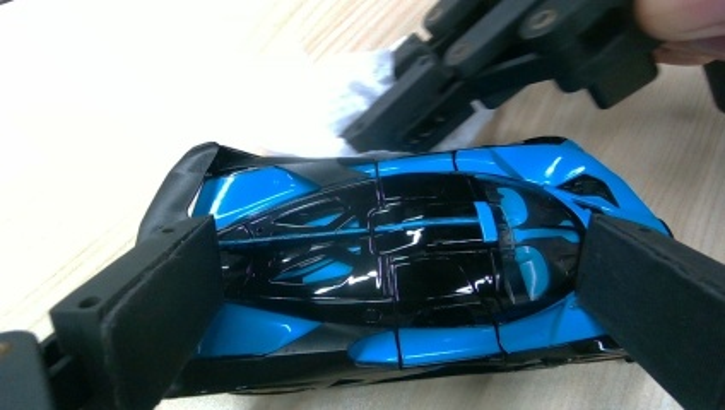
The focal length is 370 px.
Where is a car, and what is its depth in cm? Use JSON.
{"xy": [399, 258], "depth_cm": 9.7}
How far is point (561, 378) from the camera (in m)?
0.11
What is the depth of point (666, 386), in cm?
6.6
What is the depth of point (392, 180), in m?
0.11
